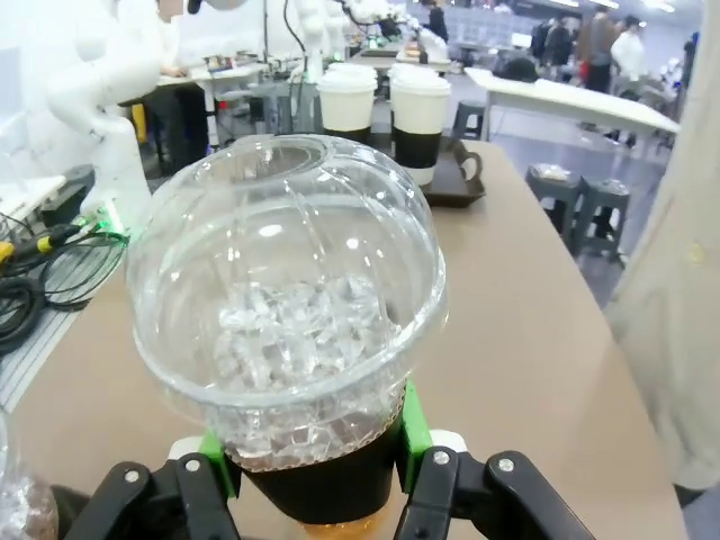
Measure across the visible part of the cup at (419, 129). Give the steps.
Actual size ≈ 7.3 cm
Edges: (393, 124), (441, 133)
Size in the image = √((441 - 393)² + (133 - 124)²) = 49 px
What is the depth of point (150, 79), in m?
0.680
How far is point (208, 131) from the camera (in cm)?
253.5
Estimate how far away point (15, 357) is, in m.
0.507
